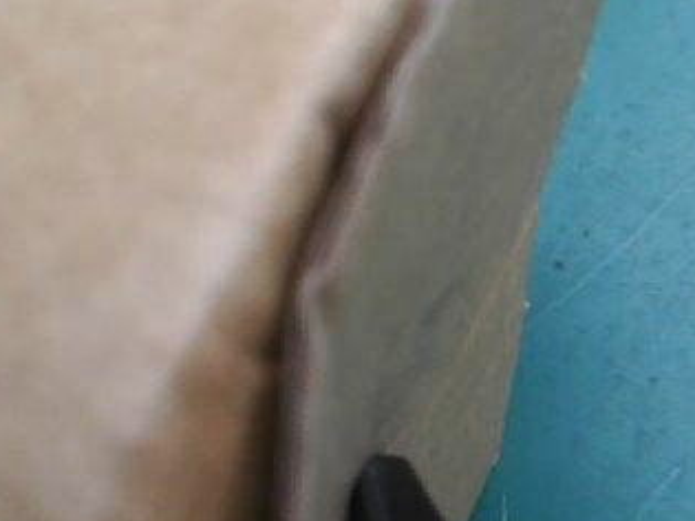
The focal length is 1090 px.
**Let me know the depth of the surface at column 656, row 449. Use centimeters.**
Relative to the camera, the surface at column 656, row 449 sits at a depth of 22.9 centimetres.

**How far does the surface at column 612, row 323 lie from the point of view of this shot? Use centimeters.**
The camera sees the surface at column 612, row 323 at a depth of 23.6 centimetres.

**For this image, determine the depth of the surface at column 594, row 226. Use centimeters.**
Measured from the camera, the surface at column 594, row 226 is 24.2 centimetres away.

